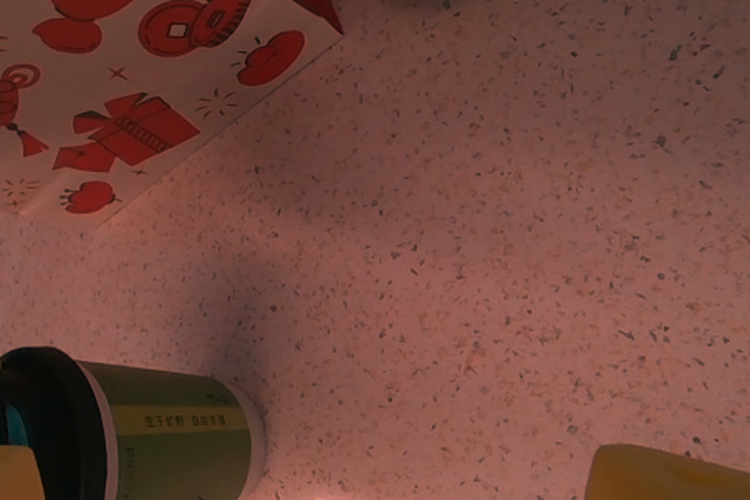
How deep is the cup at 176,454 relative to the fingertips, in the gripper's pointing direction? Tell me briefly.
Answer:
12.2 cm forward.
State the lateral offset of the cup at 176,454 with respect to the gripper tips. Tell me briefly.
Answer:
5.1 cm left, roughly.
